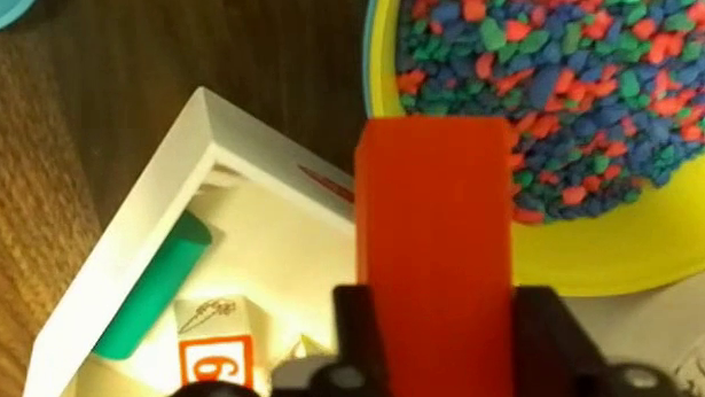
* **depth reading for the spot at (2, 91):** 12 inches
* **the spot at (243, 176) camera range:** 11 inches
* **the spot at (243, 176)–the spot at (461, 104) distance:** 3 inches
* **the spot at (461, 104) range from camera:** 12 inches
